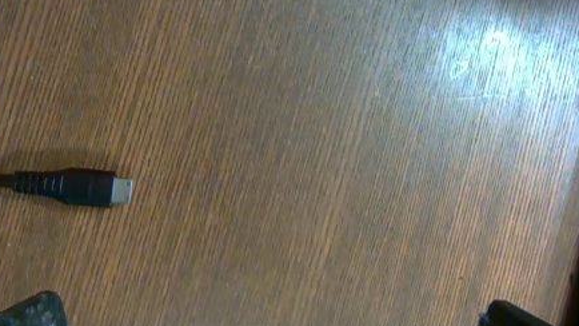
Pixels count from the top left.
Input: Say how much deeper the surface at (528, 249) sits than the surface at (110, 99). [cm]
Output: 5.0 cm
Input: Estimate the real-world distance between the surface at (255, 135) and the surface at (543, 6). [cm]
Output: 17.1 cm
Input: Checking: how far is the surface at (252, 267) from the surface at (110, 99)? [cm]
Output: 9.8 cm
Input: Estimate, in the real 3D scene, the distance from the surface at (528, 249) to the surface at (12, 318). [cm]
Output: 24.1 cm
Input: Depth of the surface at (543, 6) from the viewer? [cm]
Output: 23.3 cm
